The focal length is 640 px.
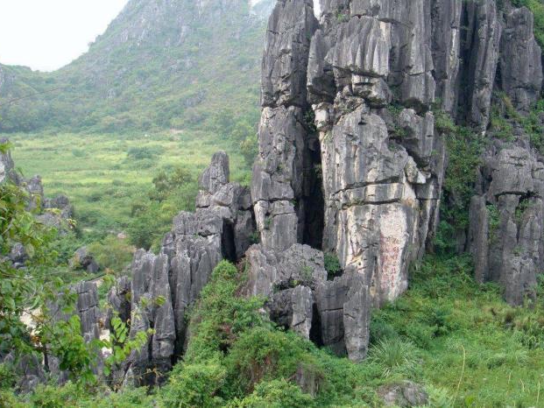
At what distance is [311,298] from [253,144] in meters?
29.5

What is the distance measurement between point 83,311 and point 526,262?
1620cm

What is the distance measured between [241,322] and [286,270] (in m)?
3.18

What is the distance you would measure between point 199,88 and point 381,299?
59.0 metres

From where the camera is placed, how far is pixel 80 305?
69.1ft

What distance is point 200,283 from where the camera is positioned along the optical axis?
21.8m

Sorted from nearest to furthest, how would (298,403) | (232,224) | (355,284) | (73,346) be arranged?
(73,346)
(298,403)
(355,284)
(232,224)

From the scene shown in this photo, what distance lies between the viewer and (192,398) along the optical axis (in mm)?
16295

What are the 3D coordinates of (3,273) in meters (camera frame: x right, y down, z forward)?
(-2.30, 0.60, 5.44)

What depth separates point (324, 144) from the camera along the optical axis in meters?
25.1

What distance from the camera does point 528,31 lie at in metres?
30.9

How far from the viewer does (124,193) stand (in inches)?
1880

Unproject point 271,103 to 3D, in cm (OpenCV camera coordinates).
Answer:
(-4, -424, 2702)

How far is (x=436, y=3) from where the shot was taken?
2828 centimetres

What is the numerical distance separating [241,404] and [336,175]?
11.0 meters

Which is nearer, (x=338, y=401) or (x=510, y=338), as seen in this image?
(x=338, y=401)

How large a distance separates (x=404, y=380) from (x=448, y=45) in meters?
16.3

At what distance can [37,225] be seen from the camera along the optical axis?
606cm

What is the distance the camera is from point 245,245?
25.0 m

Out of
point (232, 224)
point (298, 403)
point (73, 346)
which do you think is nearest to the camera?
point (73, 346)

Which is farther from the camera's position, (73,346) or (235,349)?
(235,349)

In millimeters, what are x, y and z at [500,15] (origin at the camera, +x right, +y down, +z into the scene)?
(11148, -9206, 31288)

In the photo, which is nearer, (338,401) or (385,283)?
(338,401)
